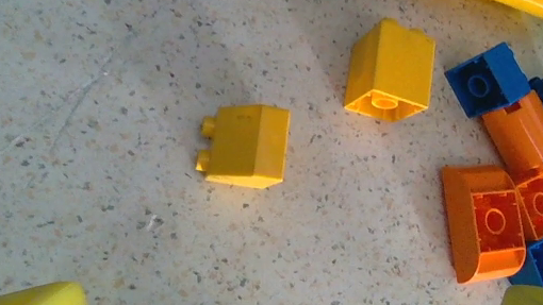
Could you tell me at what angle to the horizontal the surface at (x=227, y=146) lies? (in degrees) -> 47 deg
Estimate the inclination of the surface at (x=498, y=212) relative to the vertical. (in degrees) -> 82 deg
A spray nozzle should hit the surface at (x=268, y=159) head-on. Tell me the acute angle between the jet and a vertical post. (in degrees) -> 1 deg
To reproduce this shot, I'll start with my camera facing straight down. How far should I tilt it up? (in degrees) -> 19 deg
